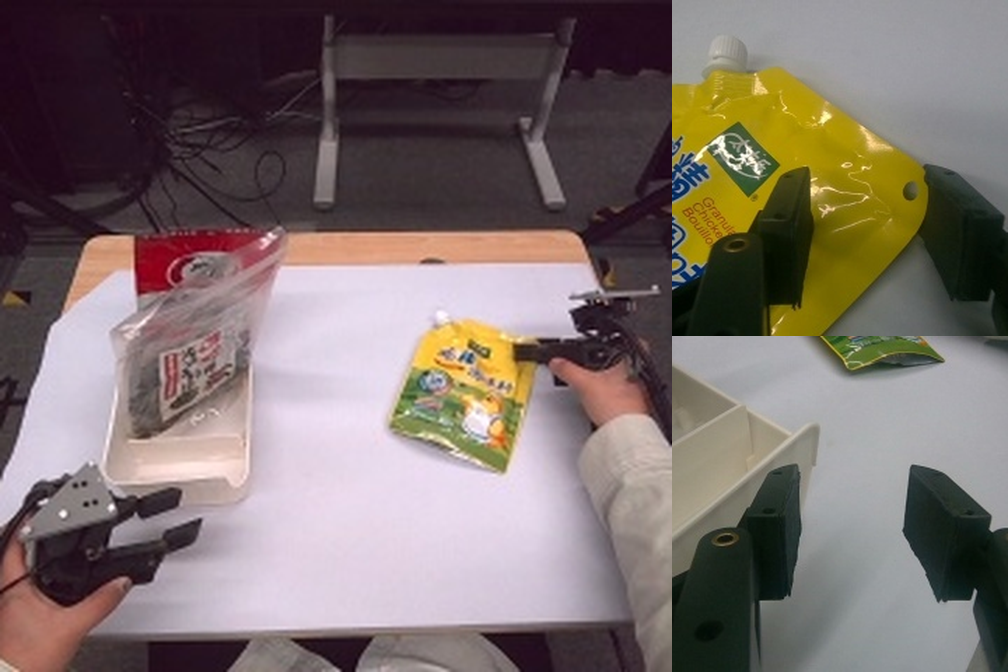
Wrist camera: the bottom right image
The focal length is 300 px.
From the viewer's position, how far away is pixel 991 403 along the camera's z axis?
34.3cm

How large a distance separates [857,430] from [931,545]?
20.6 centimetres

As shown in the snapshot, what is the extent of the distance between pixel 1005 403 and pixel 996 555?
340 millimetres

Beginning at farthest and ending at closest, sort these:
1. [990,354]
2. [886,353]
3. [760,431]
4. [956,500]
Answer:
[990,354] > [886,353] > [760,431] > [956,500]

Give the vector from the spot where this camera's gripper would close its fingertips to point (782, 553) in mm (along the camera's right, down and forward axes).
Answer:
(-18, 18, -28)

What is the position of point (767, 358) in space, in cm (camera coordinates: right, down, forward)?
(-8.1, -16.3, 33.8)

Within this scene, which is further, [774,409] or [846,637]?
[774,409]

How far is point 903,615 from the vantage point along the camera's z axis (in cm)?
18.0

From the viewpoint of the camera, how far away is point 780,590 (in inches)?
3.28

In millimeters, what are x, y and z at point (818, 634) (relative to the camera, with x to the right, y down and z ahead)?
(-12, 72, 166)

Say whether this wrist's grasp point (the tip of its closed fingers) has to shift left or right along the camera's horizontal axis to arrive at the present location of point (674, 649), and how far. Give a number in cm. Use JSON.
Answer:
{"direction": "left", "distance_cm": 2.9}

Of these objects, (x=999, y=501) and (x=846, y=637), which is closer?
(x=846, y=637)

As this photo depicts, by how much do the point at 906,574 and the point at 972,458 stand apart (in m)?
0.143

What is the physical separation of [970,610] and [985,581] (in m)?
0.129

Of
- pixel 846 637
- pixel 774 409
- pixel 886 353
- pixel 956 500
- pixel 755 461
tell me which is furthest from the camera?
pixel 886 353

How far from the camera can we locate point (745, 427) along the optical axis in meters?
0.196

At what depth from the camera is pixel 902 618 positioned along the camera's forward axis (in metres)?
0.178

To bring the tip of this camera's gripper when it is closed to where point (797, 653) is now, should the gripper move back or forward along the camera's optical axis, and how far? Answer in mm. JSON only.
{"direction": "forward", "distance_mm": 51}

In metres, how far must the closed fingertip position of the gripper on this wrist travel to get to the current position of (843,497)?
0.121

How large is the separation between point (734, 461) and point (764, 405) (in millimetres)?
105

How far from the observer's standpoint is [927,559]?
0.310 ft

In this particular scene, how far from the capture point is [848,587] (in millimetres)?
186

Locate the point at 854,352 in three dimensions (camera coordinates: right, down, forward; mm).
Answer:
(16, -170, 339)

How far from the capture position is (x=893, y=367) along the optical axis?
1.197 ft

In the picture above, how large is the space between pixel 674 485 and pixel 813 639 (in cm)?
11.7

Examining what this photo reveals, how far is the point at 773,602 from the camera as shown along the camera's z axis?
173 mm

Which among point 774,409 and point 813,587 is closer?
point 813,587
